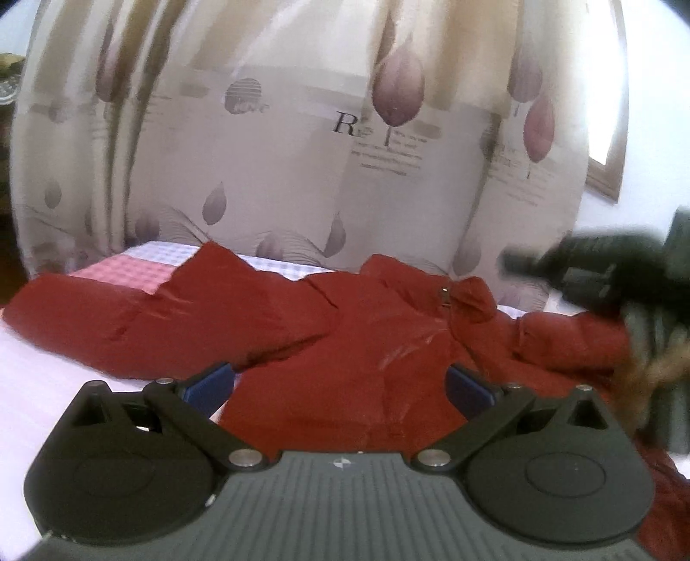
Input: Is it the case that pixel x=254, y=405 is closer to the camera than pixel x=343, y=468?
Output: No
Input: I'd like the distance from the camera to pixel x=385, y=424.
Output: 23.3 cm
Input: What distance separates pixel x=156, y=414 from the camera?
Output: 7.8 cm
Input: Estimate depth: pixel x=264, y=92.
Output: 50.5 cm
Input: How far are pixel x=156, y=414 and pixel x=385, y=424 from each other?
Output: 18.8 cm
